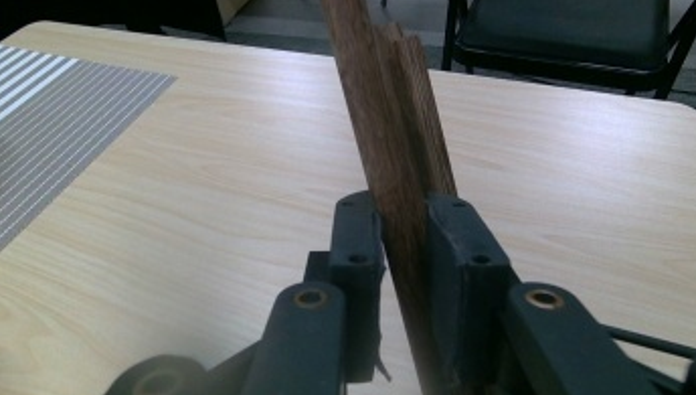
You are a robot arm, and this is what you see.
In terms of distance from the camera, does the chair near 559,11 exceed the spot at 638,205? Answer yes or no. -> Yes
